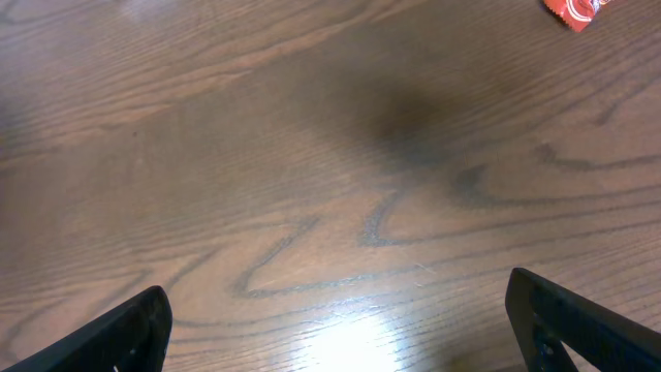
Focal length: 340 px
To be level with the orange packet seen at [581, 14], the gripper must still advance 24.7 centimeters.
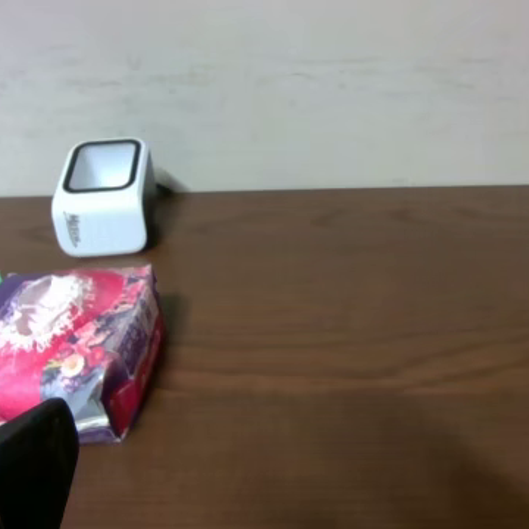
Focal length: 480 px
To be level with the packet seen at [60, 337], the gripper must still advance 17.1 centimeters.
